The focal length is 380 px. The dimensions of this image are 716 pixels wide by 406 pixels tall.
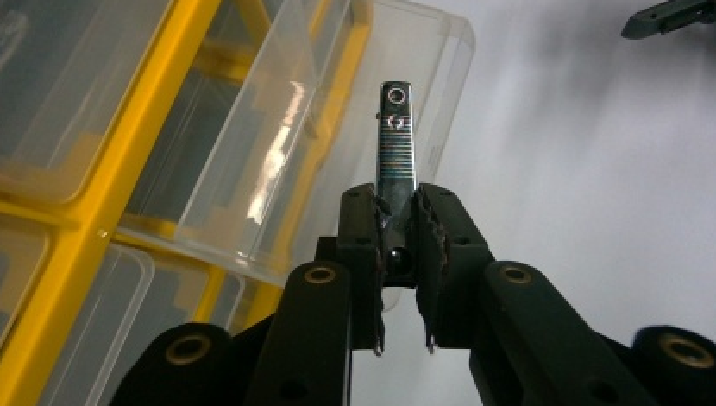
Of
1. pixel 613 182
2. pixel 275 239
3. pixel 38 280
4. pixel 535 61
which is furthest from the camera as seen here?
pixel 535 61

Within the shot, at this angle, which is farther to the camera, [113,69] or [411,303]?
[411,303]

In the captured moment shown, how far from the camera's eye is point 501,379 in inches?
2.56

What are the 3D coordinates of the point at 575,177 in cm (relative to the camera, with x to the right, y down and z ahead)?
(19.0, -2.3, 32.4)

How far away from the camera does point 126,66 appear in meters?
0.126

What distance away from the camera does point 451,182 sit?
13.04 inches

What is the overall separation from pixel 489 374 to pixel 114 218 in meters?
0.122

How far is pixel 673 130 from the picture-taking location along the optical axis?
32.8cm

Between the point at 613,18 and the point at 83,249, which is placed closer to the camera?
the point at 83,249

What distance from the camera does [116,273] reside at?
12.7 cm

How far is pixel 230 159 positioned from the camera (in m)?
0.151

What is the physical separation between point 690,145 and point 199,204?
1.311 feet

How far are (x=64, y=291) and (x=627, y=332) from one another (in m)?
0.357

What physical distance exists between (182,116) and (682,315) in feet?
1.296

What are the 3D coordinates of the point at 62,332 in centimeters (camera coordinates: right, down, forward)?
(-9.2, 4.0, 11.6)

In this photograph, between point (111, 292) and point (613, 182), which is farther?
point (613, 182)

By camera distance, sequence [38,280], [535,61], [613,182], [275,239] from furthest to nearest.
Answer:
[535,61] > [613,182] > [275,239] > [38,280]

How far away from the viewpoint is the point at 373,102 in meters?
0.356

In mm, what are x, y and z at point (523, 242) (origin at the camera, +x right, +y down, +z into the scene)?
(140, 33, 314)

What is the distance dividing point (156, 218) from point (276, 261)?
10.5cm

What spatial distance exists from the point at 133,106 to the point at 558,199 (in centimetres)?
31.7

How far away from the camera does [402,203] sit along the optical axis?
10.0 cm

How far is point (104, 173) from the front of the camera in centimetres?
12.0
